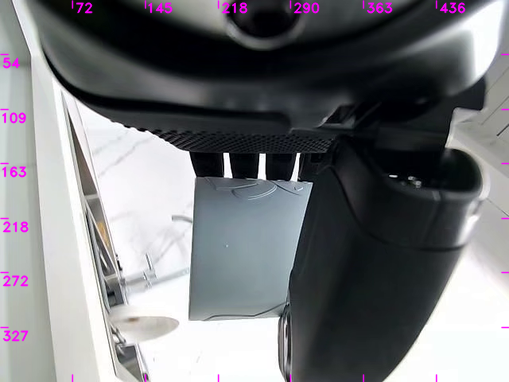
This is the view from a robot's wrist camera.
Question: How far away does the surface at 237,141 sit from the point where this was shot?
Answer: 8.5 centimetres.

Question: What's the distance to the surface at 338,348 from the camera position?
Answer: 7.4 centimetres or so.

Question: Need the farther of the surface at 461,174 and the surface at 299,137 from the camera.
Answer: The surface at 299,137 is further away.

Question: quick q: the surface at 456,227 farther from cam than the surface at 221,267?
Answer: no

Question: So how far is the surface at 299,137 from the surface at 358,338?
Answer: Roughly 6.1 centimetres in a straight line.

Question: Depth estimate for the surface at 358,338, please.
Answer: Close to 6.9 centimetres.

